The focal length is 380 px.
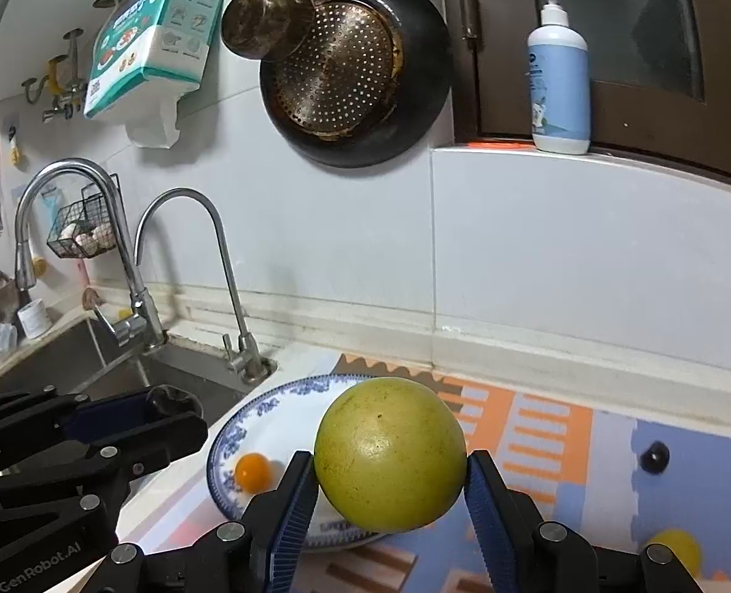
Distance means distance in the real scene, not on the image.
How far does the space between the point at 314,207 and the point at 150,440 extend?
37.1 cm

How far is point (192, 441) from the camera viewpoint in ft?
0.474

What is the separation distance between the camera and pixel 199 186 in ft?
1.784

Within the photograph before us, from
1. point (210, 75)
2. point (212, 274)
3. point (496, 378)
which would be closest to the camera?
point (496, 378)

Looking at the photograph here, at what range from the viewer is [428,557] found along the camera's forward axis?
0.214 metres

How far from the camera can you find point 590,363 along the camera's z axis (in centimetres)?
34.2

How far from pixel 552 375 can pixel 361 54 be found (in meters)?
0.381

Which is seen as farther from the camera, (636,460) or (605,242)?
(605,242)

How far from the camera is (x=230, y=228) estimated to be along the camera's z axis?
543mm

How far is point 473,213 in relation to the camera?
1.204 ft

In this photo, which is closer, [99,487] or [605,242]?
[99,487]

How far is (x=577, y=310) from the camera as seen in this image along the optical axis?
0.345 m

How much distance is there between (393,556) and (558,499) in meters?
0.140

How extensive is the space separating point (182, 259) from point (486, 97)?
55.4cm

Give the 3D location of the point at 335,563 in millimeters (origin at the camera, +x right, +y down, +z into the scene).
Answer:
(-25, 184, 216)

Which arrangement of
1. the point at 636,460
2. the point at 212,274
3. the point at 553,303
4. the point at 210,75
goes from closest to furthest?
the point at 636,460 < the point at 553,303 < the point at 210,75 < the point at 212,274

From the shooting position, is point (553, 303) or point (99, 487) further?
point (553, 303)

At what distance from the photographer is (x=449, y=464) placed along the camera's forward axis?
10.0cm

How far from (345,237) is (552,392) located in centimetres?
29.7

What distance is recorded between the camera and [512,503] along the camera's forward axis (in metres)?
0.079

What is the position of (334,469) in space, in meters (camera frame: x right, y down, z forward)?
(-0.010, 0.050, 0.101)

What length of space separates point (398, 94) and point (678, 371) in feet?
1.298

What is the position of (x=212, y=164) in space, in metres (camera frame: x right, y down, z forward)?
(-0.227, -0.203, 0.511)
